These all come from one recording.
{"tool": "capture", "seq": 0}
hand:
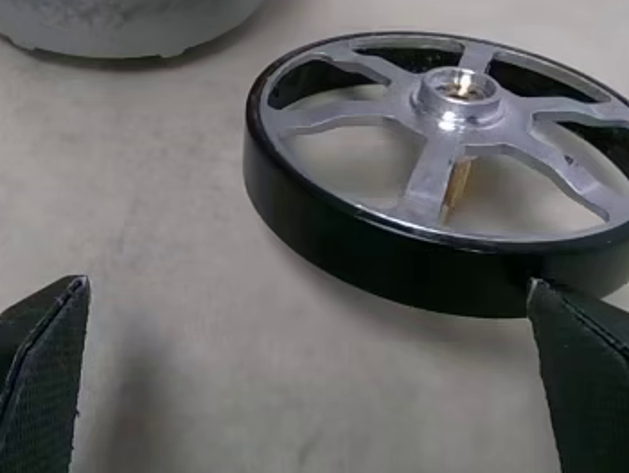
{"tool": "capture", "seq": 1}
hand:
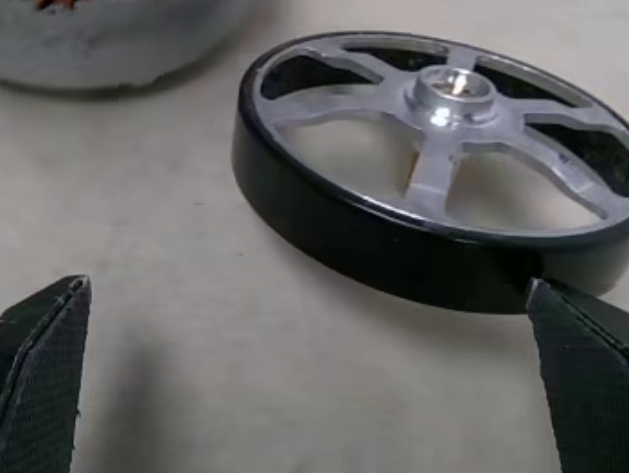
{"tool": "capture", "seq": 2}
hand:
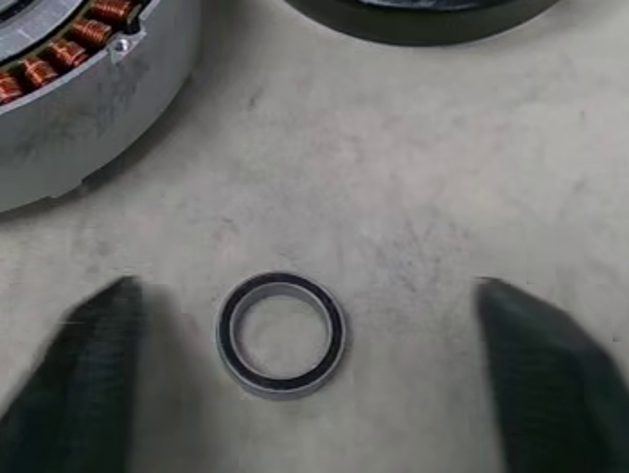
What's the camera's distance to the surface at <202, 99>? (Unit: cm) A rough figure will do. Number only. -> 13
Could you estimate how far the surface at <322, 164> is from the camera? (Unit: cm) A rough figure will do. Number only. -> 13
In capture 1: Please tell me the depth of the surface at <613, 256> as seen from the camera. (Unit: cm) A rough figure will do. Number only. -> 12
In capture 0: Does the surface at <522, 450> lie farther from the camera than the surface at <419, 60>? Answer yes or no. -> no
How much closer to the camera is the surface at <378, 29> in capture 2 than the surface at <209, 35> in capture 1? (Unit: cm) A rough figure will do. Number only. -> 3
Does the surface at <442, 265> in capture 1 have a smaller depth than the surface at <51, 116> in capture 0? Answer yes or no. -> yes
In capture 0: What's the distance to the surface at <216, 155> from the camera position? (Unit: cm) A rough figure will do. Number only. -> 15
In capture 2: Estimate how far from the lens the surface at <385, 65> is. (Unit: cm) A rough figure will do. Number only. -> 14
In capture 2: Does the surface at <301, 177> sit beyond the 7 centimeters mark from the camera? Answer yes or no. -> yes
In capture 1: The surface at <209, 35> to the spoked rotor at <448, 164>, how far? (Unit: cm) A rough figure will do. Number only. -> 7
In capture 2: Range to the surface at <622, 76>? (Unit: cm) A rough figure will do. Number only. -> 14
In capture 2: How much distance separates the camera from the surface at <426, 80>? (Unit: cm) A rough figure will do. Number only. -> 14
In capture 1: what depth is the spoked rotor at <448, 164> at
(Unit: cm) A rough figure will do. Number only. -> 13
